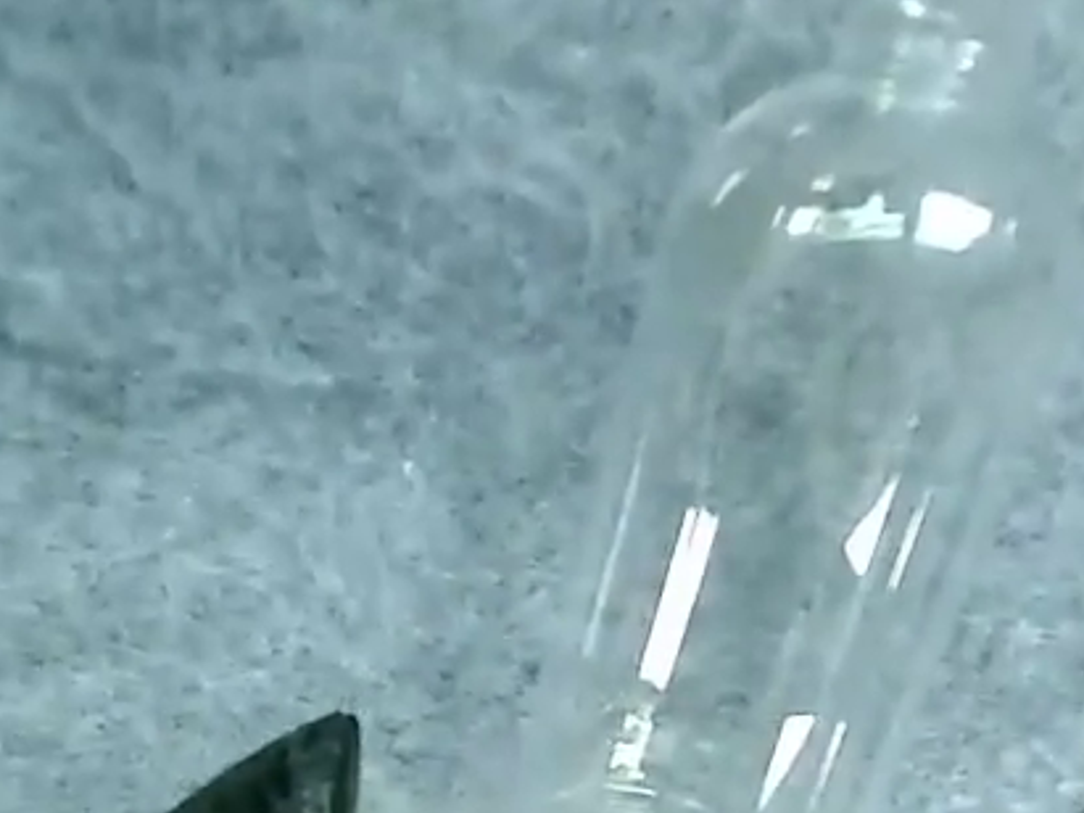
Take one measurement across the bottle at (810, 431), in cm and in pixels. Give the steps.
Actual size ≈ 4.9 cm
Opposite edges: (625, 376), (994, 487)
Apparent size = √((994 − 625)² + (487 − 376)²) = 385 px
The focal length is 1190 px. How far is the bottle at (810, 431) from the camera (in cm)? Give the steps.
Depth = focal length × actual size / apparent size = 1190 × 4.9 / 385 = 15.1 cm
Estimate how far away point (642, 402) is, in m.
0.146
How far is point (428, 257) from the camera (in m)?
0.140
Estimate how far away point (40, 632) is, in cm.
15.4
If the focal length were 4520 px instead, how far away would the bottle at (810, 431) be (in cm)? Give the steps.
Depth = focal length × actual size / apparent size = 4520 × 4.9 / 385 = 57.5 cm
